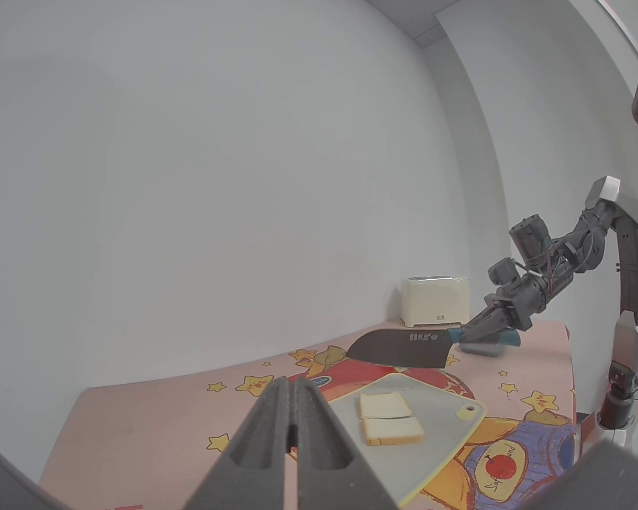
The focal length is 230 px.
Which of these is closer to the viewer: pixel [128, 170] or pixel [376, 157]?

Pixel [128, 170].

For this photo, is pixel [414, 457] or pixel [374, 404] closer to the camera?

Pixel [414, 457].

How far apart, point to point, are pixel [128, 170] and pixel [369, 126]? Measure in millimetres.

849mm.

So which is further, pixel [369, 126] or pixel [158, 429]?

Pixel [369, 126].

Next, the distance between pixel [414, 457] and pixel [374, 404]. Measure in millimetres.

112mm.

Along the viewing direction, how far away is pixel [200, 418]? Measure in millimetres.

265mm.

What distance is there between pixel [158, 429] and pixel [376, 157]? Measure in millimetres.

1013mm.

